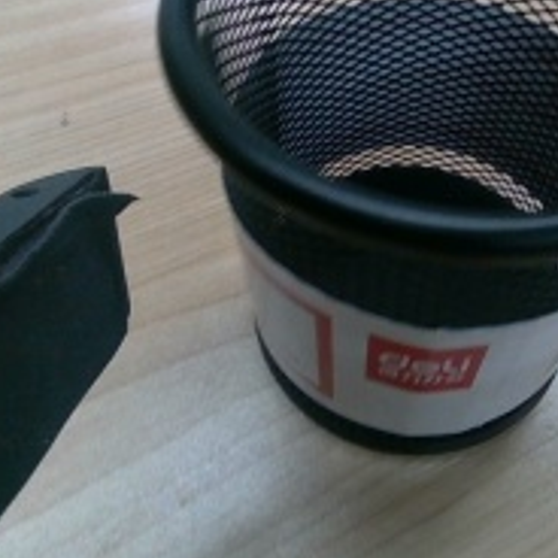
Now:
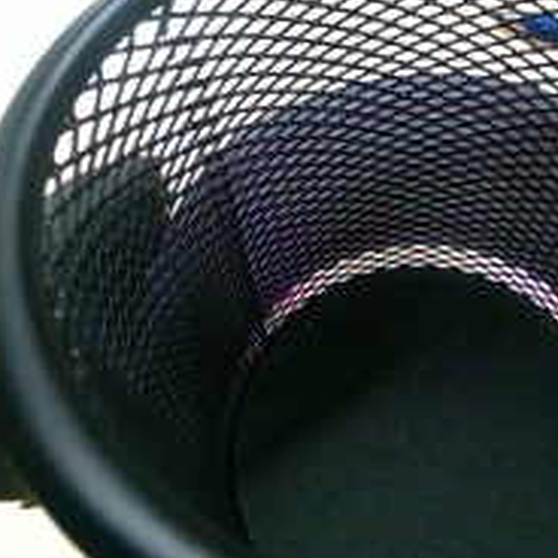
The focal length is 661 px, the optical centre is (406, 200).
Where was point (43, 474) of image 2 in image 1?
on the gripper
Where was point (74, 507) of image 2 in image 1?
on the gripper
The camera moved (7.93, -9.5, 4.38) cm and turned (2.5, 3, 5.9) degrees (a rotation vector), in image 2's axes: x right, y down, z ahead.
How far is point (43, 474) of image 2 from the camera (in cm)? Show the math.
In image 1: it moves with the camera, so can't triangulate
Depth: about 4.1 cm
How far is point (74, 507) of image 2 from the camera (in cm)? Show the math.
In image 1: it moves with the camera, so can't triangulate
Depth: about 4.0 cm
